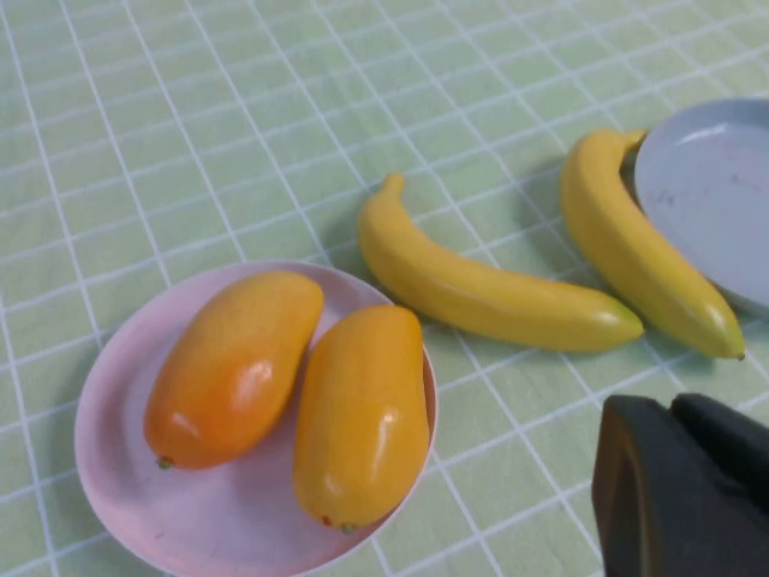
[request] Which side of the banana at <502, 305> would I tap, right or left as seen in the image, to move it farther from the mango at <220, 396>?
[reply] Left
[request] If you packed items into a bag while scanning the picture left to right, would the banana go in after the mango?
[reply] Yes
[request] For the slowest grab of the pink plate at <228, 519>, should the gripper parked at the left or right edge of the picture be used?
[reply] Right
